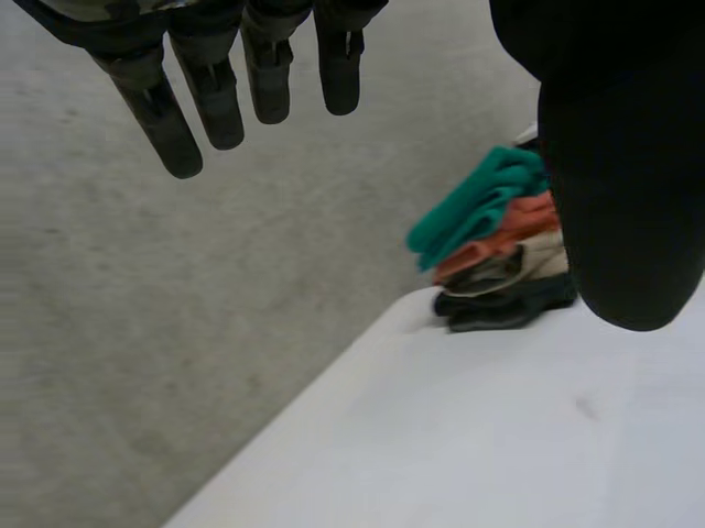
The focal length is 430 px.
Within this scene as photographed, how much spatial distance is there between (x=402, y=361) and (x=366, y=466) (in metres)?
0.230

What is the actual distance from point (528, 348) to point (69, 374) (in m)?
0.594

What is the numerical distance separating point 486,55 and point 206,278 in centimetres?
152.6

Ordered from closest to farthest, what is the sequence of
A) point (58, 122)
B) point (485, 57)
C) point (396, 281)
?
point (58, 122) → point (396, 281) → point (485, 57)

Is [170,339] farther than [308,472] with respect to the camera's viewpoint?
Yes

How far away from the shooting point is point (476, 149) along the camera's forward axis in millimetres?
1473

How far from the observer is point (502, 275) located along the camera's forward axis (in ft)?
1.982

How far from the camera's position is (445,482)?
40.2 cm

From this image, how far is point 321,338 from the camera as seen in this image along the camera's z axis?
85.3 cm

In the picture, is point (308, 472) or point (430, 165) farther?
point (430, 165)

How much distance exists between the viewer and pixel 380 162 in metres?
1.101

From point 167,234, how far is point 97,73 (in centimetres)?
27.3

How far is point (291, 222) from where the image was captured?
866 mm

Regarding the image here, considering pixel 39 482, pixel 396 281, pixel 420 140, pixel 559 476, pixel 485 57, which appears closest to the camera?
pixel 559 476

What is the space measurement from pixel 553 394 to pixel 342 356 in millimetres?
478

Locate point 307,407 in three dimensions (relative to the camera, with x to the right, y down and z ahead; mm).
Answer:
(-75, 231, 712)

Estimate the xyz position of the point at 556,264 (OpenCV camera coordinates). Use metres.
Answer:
(0.278, -0.004, 0.590)

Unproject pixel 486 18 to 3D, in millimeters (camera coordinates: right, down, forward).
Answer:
(556, -1048, 1796)

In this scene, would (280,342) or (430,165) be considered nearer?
(280,342)

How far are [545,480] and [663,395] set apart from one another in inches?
5.06

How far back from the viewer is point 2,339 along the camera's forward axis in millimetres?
524

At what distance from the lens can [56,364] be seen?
55.5 centimetres

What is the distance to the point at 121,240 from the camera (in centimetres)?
64.1
